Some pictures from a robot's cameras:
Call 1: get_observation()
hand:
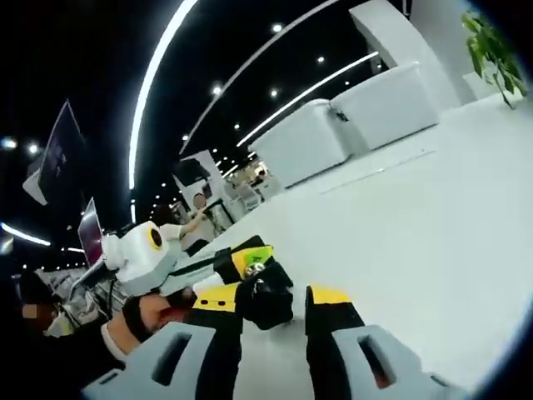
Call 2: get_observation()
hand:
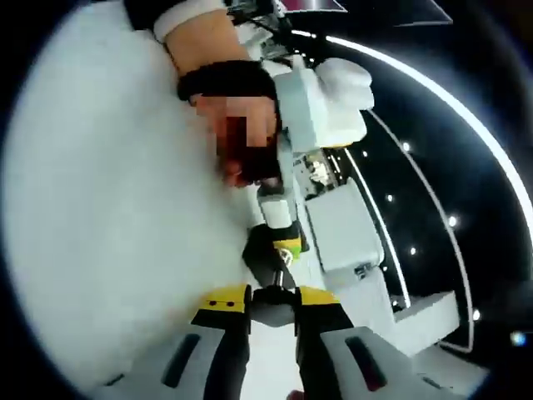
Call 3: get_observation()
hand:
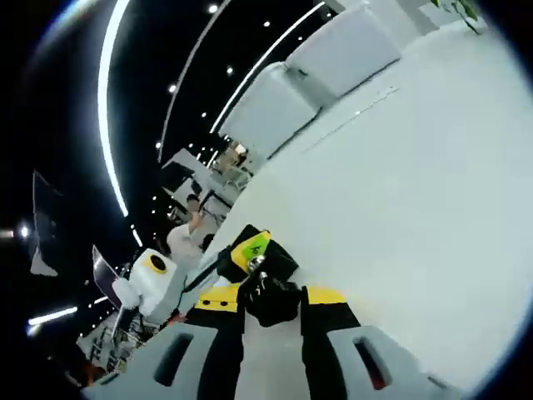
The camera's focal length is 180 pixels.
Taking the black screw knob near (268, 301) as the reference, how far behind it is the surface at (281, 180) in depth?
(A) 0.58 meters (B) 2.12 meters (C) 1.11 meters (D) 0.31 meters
D
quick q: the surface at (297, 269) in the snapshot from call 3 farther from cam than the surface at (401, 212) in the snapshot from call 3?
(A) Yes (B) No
A
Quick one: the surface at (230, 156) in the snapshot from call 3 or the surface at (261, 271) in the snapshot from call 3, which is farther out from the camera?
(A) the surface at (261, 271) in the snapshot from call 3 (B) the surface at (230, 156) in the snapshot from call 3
B
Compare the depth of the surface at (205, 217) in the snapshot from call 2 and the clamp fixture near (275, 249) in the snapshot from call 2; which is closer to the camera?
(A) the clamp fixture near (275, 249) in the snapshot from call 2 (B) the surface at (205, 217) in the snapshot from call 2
B
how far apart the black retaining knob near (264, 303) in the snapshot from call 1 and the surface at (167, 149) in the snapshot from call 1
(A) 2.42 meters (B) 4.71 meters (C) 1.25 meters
B
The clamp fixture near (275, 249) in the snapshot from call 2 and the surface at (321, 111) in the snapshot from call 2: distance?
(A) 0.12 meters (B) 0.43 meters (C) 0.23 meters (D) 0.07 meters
A
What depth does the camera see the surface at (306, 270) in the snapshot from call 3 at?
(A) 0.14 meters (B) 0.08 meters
A
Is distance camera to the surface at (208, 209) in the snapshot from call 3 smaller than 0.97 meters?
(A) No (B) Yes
A
